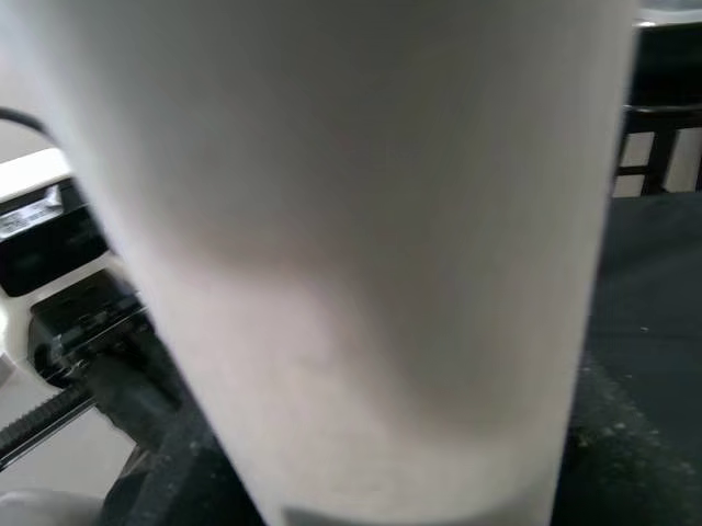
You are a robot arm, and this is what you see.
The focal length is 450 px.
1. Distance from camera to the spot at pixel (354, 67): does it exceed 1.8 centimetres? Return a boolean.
True
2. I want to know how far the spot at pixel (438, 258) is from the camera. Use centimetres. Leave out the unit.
4.6
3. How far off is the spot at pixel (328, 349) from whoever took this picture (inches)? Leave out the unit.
1.9
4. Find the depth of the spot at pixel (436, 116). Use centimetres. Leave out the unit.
4.1
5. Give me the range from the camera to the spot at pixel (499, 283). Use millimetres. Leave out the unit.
49
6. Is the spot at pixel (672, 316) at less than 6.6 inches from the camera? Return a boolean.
False
